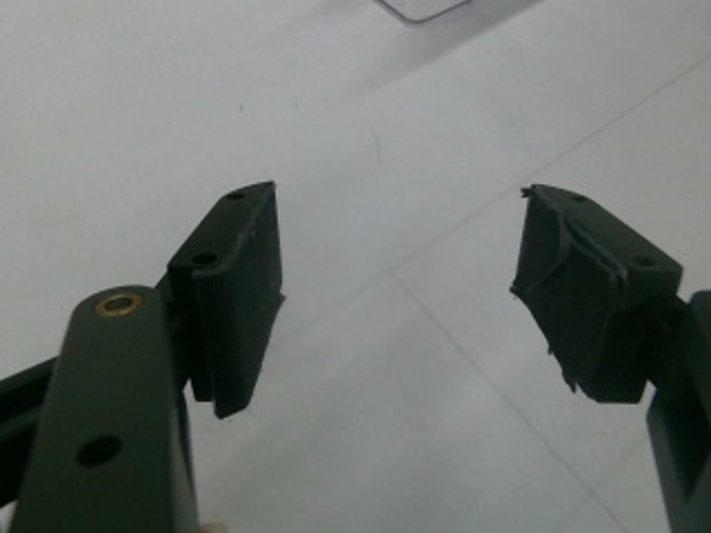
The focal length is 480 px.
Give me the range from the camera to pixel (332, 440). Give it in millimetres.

145 millimetres

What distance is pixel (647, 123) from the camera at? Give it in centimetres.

21.4 centimetres

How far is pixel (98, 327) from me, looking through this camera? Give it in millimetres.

72 millimetres

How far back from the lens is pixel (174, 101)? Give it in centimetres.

21.8 centimetres

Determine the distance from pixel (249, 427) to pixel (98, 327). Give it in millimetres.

84 millimetres

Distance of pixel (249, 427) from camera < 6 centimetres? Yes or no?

no

